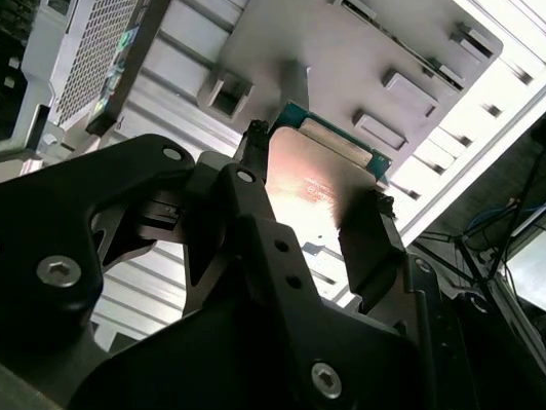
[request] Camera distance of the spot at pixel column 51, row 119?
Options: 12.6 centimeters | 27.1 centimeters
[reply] 27.1 centimeters
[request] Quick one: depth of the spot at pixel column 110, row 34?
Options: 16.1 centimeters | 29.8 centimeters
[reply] 29.8 centimeters
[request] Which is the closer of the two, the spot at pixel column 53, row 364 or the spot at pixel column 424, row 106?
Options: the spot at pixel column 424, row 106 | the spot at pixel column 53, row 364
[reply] the spot at pixel column 53, row 364
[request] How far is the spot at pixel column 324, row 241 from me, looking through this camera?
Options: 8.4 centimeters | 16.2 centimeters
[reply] 16.2 centimeters
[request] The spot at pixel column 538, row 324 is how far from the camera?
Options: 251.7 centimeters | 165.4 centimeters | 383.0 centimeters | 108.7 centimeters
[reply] 165.4 centimeters
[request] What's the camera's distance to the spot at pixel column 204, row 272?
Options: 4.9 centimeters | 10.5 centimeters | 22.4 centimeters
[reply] 10.5 centimeters
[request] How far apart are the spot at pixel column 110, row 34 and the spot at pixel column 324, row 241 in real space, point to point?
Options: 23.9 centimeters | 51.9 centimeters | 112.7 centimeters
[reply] 23.9 centimeters
